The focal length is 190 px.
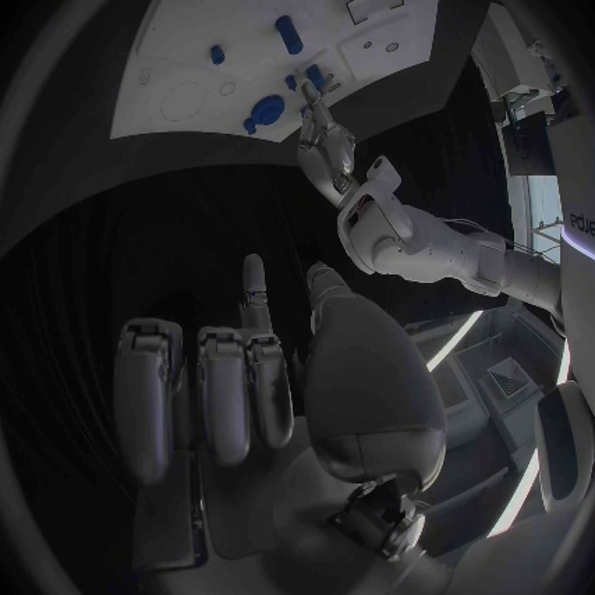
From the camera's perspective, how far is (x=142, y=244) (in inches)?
21.98

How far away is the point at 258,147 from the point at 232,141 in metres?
0.100

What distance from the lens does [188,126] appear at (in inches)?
8.39

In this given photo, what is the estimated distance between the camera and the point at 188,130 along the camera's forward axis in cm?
22.1

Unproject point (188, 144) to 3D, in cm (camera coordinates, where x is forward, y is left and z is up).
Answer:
(26.0, 19.2, 22.2)

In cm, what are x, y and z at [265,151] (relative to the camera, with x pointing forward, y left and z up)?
(44.8, 8.5, 31.9)

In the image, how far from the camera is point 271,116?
0.904 feet

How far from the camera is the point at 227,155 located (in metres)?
0.374

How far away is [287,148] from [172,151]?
13.44 inches

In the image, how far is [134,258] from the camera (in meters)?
0.547

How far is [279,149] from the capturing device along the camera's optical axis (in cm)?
47.8

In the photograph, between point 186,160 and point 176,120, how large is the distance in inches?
4.86

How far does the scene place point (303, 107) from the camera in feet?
1.029

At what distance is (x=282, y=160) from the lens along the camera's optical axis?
57.0cm

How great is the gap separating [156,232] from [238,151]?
456mm

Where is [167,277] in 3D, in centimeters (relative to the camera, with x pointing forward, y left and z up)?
(63.2, 51.0, 6.8)
